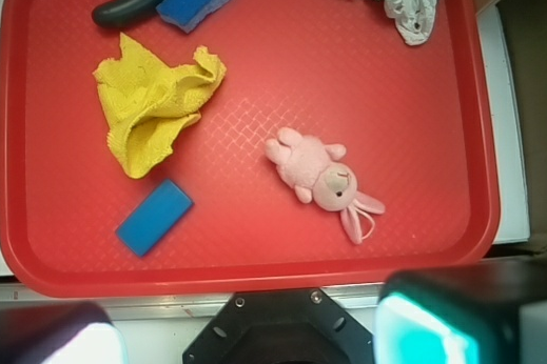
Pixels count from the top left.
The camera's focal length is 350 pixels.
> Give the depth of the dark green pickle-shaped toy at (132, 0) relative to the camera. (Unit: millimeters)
The camera is 283 millimeters from the dark green pickle-shaped toy at (132, 0).
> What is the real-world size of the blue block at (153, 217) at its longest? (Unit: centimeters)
6.5 centimeters.
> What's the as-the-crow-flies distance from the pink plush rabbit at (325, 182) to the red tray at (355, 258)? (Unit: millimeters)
72 millimeters
